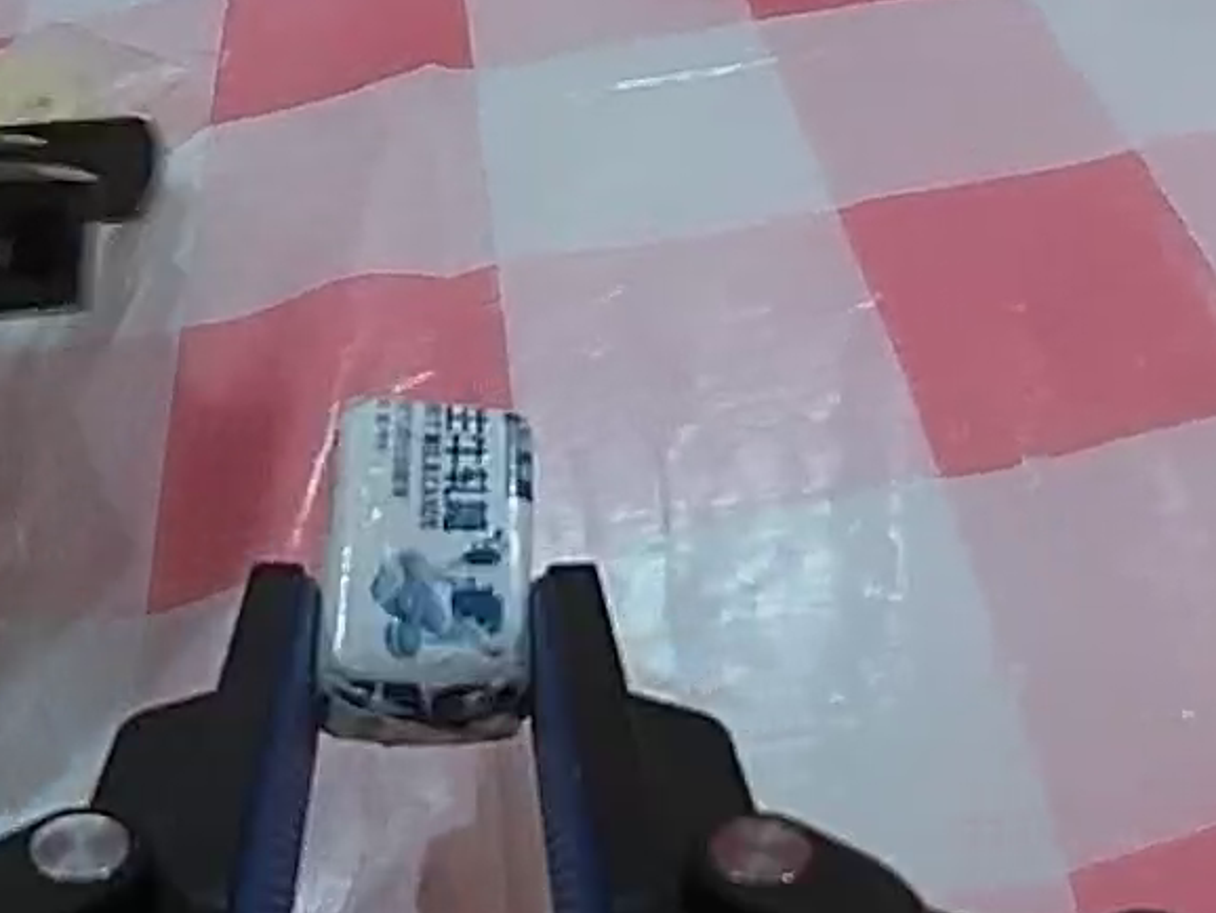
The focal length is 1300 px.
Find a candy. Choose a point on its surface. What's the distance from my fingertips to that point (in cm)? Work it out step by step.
Where the fingertips would meet: at (435, 635), depth ≈ 12.9 cm
Candy: at (426, 577), depth ≈ 12.0 cm
Ahead = object depth - fingertip depth = 12.0 - 12.9 = -0.9 cm
Right of the fingertips ≈ -0.1 cm
Down from the fingertips ≈ -0.8 cm
Total distance = √(ahead² + right² + down²) = √((-0.9)² + (-0.1)² + (-0.8)²) = 1.2 cm
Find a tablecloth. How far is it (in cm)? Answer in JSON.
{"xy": [1147, 146], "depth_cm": 19.8}
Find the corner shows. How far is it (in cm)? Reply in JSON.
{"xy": [32, 76], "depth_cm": 28.6}
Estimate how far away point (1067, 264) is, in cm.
18.3
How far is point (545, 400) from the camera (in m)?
0.186
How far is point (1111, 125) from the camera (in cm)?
20.3
